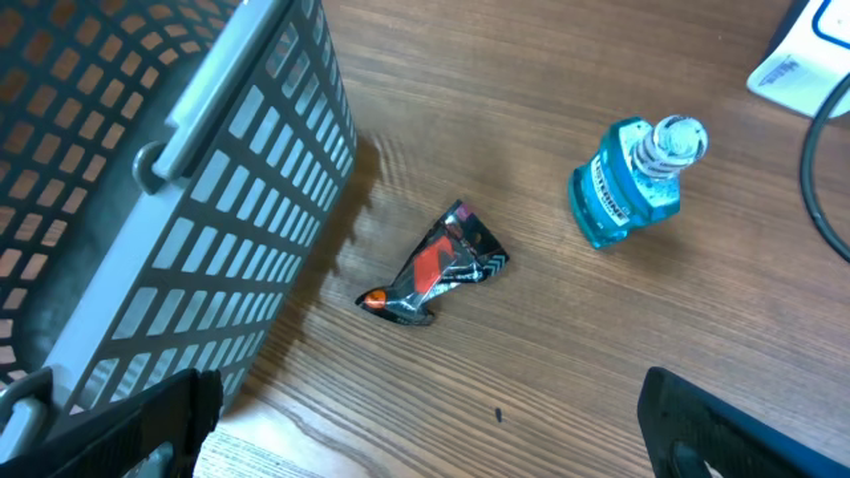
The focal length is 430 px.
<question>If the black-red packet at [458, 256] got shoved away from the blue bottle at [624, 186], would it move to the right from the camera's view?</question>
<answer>no</answer>
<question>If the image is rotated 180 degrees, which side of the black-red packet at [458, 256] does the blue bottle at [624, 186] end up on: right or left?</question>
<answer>left</answer>
